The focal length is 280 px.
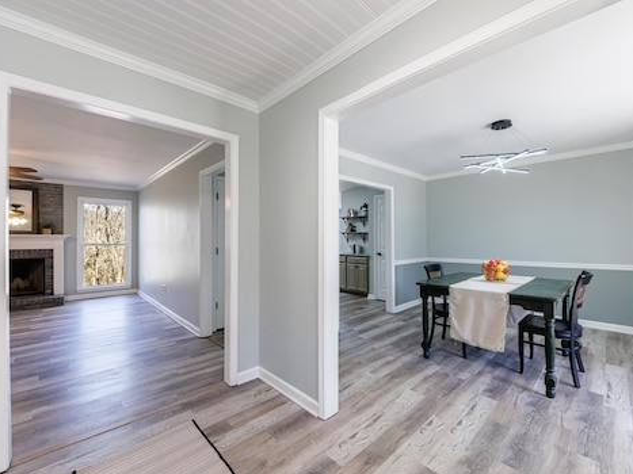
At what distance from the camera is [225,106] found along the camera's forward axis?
259cm

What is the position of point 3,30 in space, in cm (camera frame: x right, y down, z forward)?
(-176, -118, 176)

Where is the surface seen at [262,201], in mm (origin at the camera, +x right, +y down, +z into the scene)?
(-487, -342, 2723)

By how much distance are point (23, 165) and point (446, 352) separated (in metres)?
7.41

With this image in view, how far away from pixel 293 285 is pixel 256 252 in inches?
23.5

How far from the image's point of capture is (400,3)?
1.52 metres

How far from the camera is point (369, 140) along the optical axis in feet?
12.3

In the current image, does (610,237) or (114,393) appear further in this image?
(610,237)

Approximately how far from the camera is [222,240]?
13.8 feet

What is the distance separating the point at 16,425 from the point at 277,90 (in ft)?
10.3

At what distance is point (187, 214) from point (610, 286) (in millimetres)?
6201

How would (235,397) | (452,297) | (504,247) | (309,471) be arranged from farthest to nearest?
(504,247)
(452,297)
(235,397)
(309,471)

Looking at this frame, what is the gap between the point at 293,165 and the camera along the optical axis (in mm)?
2349

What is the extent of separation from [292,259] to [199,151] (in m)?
2.54

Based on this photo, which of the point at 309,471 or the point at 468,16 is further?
the point at 309,471

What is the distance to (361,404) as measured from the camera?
2.24 m

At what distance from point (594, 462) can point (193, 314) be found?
4322mm

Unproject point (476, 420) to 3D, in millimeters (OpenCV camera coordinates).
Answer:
(1170, 1326, 1972)

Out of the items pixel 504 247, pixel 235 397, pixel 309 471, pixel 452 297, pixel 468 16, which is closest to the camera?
pixel 468 16

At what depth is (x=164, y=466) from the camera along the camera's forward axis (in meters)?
1.74

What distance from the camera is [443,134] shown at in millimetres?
3392

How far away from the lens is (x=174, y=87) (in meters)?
2.34
